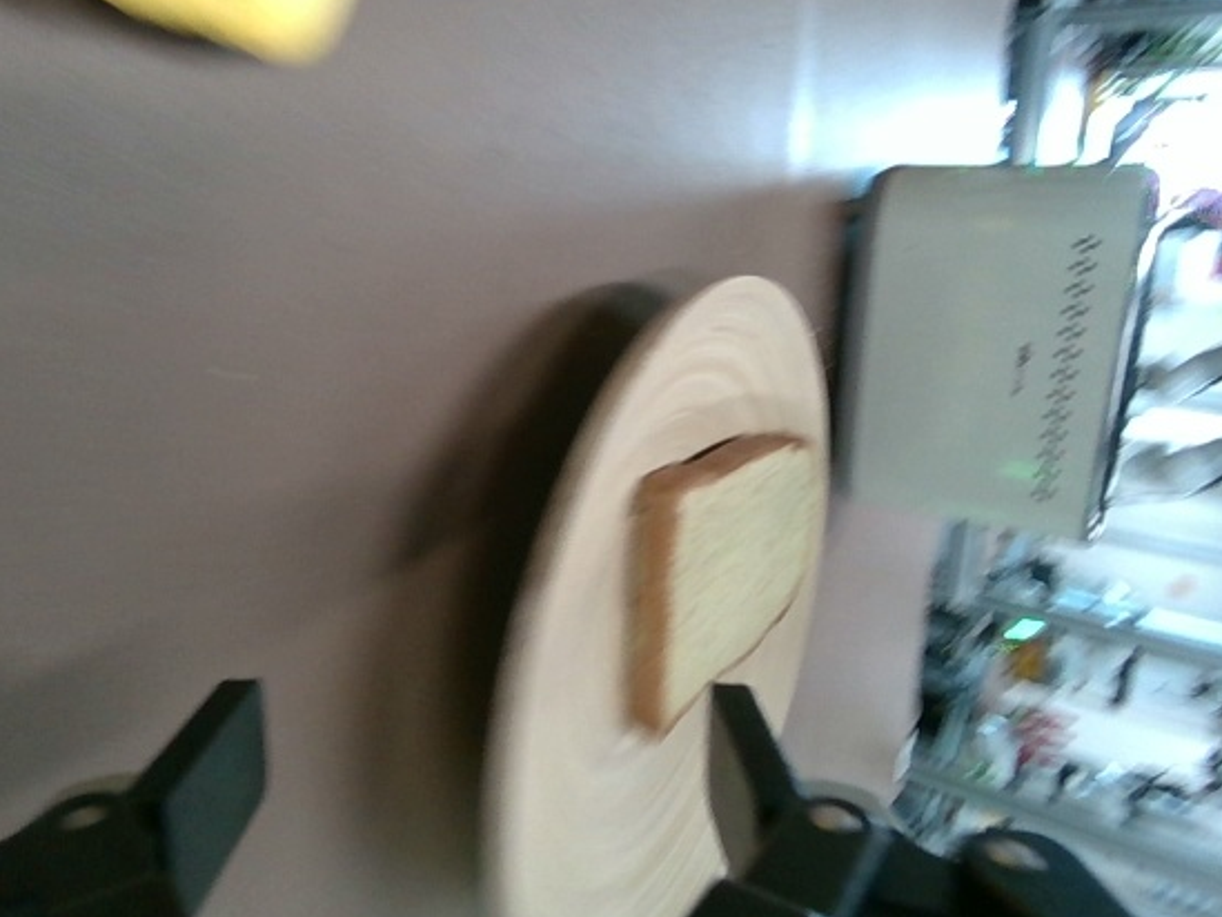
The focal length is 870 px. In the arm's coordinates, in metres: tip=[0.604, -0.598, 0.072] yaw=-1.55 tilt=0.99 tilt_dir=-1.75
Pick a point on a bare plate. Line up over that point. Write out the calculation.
Bare plate: at (604, 846)
Where the gripper would land: (239, 641)
Offset right in the image ≈ 0.130 m
Offset up in the image ≈ -0.143 m
Image right, in the arm's axes = (cos(yaw), sin(yaw)) = (cos(-1.55), sin(-1.55)) = (0.021, -1.000)
Image up, in the arm's axes = (-sin(yaw), cos(yaw)) = (1.000, 0.021)
Move = offset right * image right + offset up * image up = 0.130 * (0.021, -1.000) + (-0.143) * (1.000, 0.021) = (-0.140, -0.133) m
New position = tip + move = (0.604, -0.598) + (-0.140, -0.133) = (0.464, -0.731) m
Distance to move = sqrt((-0.140)^2 + (-0.133)^2) = 0.193 m
Lined up before the move (within 0.02 m)? 0.193 >= 0.02, so no
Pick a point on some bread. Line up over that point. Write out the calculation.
Bread: at (722, 519)
Where the gripper would land: (239, 641)
Offset right in the image ≈ 0.197 m
Offset up in the image ≈ -0.027 m (as if seen from straight overhead; perspective puts the point's pixel above the landing spot)
Image right, in the arm's axes = (cos(yaw), sin(yaw)) = (cos(-1.55), sin(-1.55)) = (0.021, -1.000)
Image up, in the arm's axes = (-sin(yaw), cos(yaw)) = (1.000, 0.021)
Move = offset right * image right + offset up * image up = 0.197 * (0.021, -1.000) + (-0.027) * (1.000, 0.021) = (-0.023, -0.198) m
New position = tip + move = (0.604, -0.598) + (-0.023, -0.198) = (0.581, -0.796) m
Distance to move = sqrt((-0.023)^2 + (-0.198)^2) = 0.199 m
Lined up before the move (within 0.02 m)? 0.199 >= 0.02, so no
